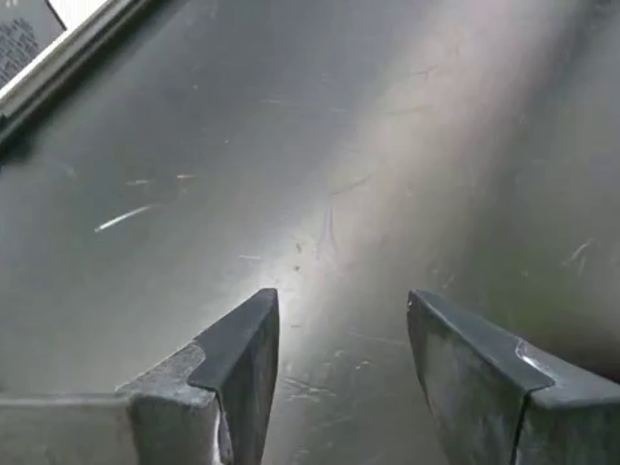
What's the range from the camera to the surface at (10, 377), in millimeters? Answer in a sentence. The z-distance from the camera to the surface at (10, 377) is 275 mm.
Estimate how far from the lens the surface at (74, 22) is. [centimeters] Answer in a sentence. From the viewpoint of this photo, the surface at (74, 22) is 37.3 cm away.
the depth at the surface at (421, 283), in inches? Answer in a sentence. The depth of the surface at (421, 283) is 12.3 in.
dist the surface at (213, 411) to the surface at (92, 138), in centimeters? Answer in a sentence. Measured point to point, the surface at (213, 411) and the surface at (92, 138) are 36.1 cm apart.
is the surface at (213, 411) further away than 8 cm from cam no
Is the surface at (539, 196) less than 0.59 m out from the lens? yes
